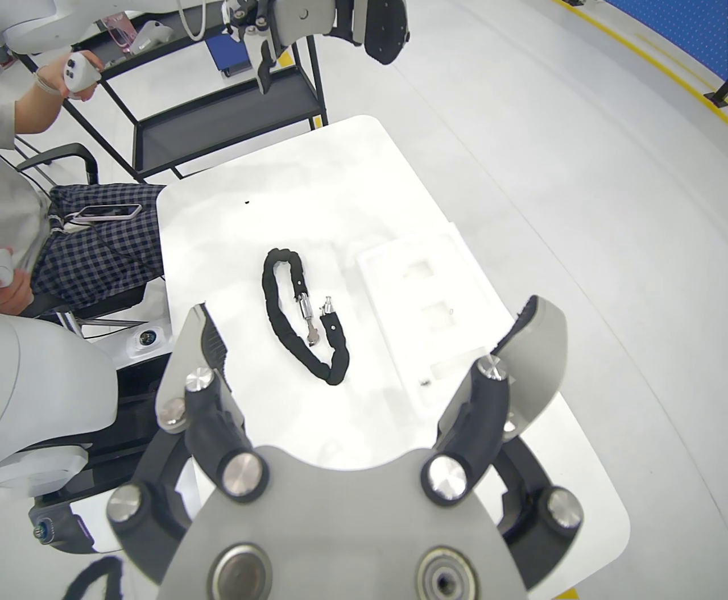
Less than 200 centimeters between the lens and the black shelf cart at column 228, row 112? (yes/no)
Yes.

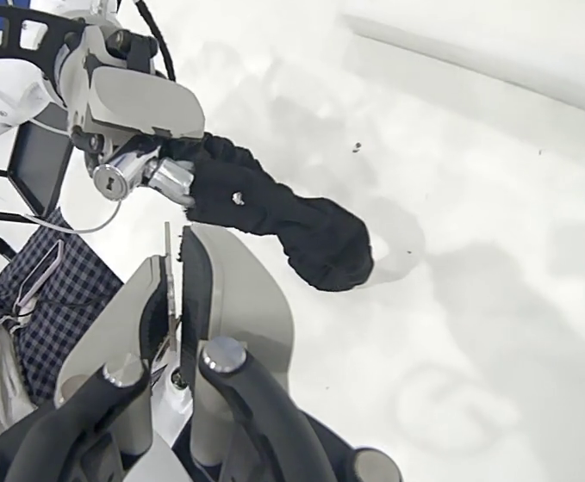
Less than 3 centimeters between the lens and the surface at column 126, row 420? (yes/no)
No.

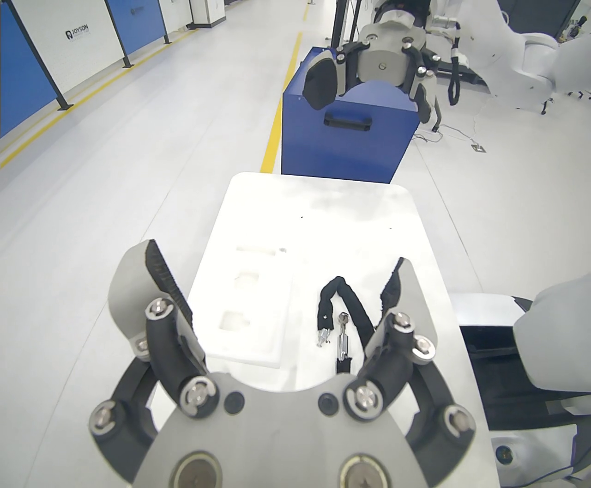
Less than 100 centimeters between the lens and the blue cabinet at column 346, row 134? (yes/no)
Yes.

